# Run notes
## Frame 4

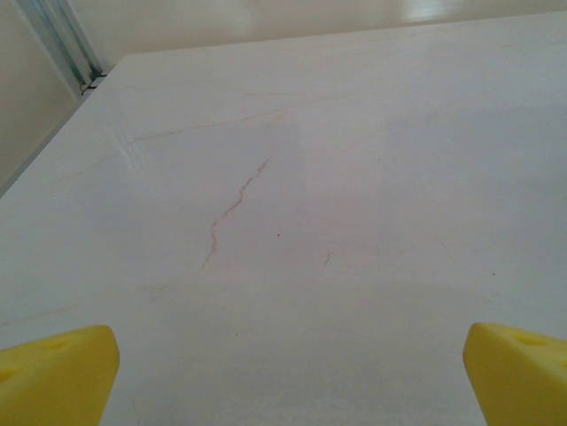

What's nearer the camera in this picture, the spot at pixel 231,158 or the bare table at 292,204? The bare table at 292,204.
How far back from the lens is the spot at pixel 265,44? 39.8cm.
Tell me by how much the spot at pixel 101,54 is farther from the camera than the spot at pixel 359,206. 23.1cm.
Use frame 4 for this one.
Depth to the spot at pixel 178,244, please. 21.2cm.
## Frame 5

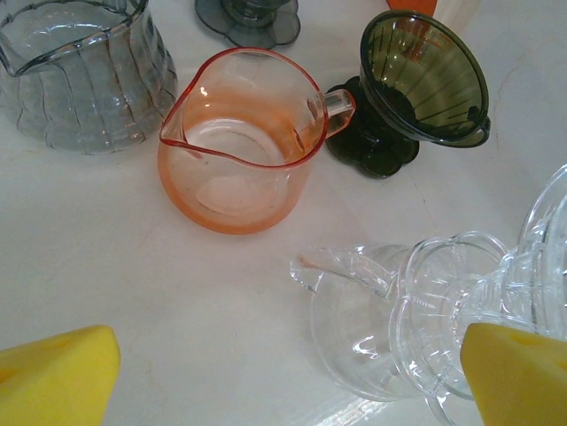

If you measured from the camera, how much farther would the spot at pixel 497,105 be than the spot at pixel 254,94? 15.4cm.
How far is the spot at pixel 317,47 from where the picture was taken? 32.5cm.
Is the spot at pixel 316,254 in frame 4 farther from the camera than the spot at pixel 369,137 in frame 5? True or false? False.
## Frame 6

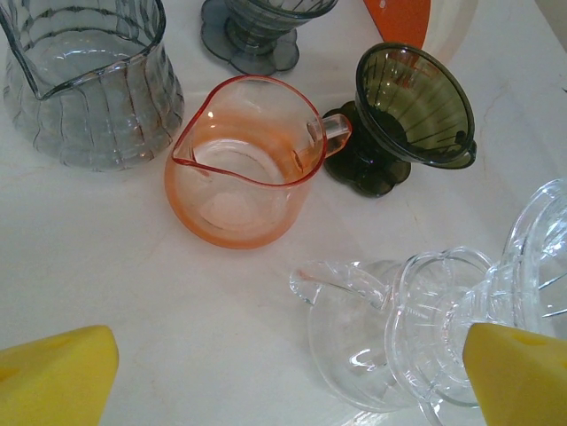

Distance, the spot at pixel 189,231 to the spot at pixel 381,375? 18.0cm.
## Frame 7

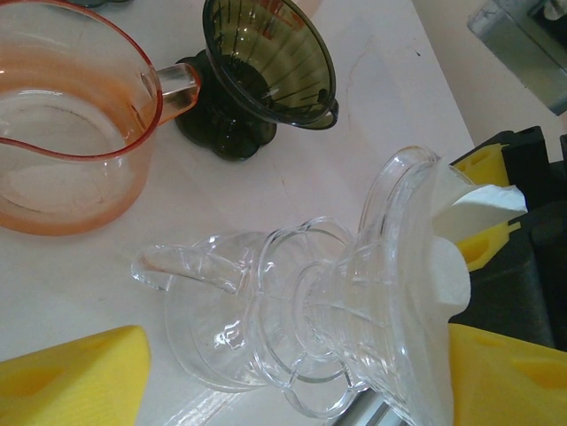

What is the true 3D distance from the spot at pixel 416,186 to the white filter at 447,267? 2.3cm.
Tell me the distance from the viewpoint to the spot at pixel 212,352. 23.7cm.
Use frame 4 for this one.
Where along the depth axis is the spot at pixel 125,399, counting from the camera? 15.5cm.
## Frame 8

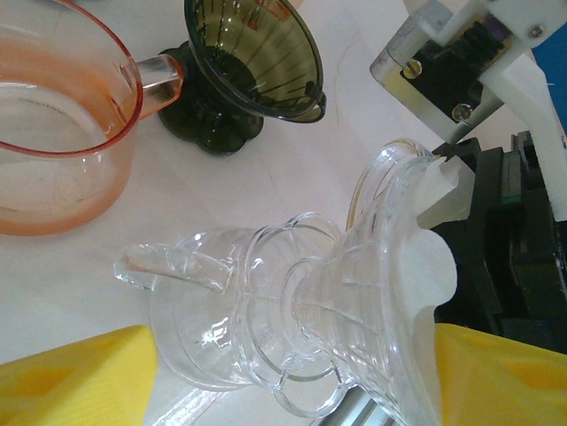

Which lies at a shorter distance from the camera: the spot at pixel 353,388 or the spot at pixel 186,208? The spot at pixel 186,208.
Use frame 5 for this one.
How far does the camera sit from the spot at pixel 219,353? 22.1cm.
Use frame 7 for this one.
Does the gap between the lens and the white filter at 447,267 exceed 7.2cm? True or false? True.
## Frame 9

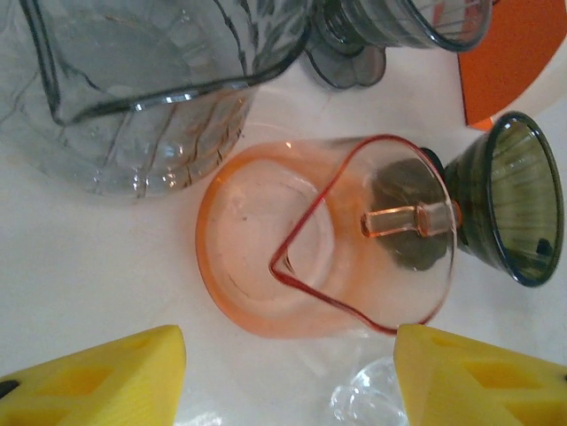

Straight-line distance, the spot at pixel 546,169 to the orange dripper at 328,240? 15.8cm.
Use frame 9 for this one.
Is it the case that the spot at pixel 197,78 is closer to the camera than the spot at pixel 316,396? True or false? True.
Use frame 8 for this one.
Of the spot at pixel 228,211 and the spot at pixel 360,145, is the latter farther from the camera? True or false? True.
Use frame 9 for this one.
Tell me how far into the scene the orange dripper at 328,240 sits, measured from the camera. 22.3cm.
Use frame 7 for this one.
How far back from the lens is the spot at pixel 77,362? 7.0cm.
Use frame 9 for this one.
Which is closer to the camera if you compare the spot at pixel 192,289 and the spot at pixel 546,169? The spot at pixel 192,289.
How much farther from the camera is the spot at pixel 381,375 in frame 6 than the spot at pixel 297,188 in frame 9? 5.2cm.
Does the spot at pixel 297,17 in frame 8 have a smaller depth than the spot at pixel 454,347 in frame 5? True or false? False.
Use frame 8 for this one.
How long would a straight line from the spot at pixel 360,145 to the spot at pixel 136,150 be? 26.0cm.
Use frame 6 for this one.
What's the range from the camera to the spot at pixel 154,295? 22.7cm.
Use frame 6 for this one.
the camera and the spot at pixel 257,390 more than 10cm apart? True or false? True.
